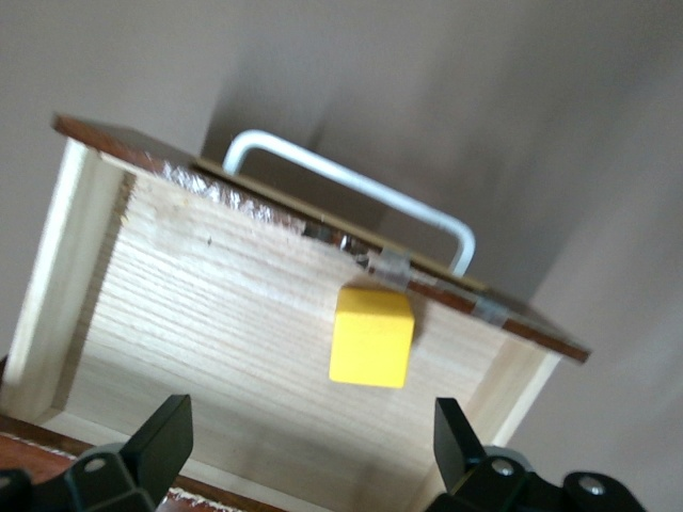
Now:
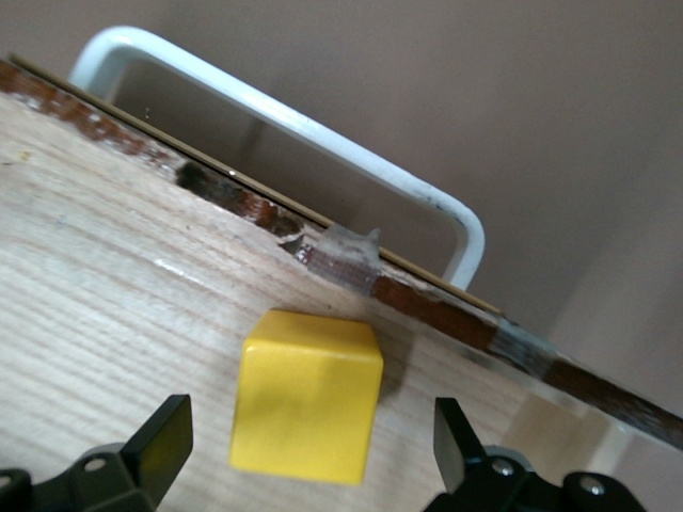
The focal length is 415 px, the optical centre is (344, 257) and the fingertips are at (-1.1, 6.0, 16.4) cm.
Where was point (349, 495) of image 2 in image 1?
[395, 397]
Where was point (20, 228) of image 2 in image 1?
[187, 247]
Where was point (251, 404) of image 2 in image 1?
[341, 346]
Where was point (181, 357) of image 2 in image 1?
[288, 319]
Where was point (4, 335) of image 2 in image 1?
[182, 310]
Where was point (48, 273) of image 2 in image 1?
[205, 272]
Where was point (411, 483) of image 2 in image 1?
[433, 390]
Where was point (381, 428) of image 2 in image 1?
[414, 357]
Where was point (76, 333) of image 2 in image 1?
[224, 307]
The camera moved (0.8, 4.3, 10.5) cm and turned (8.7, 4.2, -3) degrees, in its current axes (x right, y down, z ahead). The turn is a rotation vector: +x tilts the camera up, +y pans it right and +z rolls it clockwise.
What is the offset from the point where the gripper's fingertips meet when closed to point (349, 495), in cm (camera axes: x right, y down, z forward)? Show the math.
Match in image 1: (395, 397)
Lens distortion: small
Without the rotation = (395, 397) rotated by (-8.7, -4.2, 3) degrees = (357, 472)
Shift in y = 472 - 495 = -23 px
Pixels from centre = 472 - 257 = 215 px
Depth = (focal length * move down - pixels from centre * move ahead) / shift = (415 * 4.3 - 215 * 10.5) / (-23) = (1784.5 - 2257.5) / (-23) = -473 / (-23) = 20.6 cm
Right of the camera = (x - centre x) * depth / focal length = (349 - 344) * 20.6 / 415 = 0.2 cm
Down from the camera = (y - centre y) * depth / focal length = (495 - 257) * 20.6 / 415 = 11.8 cm
Offset = (right, down, depth) - fingertips = (0.2, 11.8, 20.6) - (-1.1, 6.0, 16.4) = (1.3, 5.8, 4.2) cm
Between the fingers? no
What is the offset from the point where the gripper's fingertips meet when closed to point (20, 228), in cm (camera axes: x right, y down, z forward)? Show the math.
Match in image 1: (187, 247)
Lens distortion: small
Without the rotation = (187, 247) rotated by (-8.7, -4.2, 3) degrees = (149, 302)
Shift in x = 149 - 20 = 129 px
Pixels from centre = 149 - 344 = -195 px
Depth = (focal length * move right - pixels from centre * move ahead) / shift = (415 * 0.8 - (-195) * 10.5) / 129 = (332 - (-2047.5)) / 129 = 2379.5 / 129 = 18.4 cm
Right of the camera ≈ -14.6 cm
Down from the camera ≈ -1.3 cm
Offset = (right, down, depth) - fingertips = (-14.6, -1.3, 18.4) - (-1.1, 6.0, 16.4) = (-13.5, -7.3, 2.0) cm
Between the fingers? no
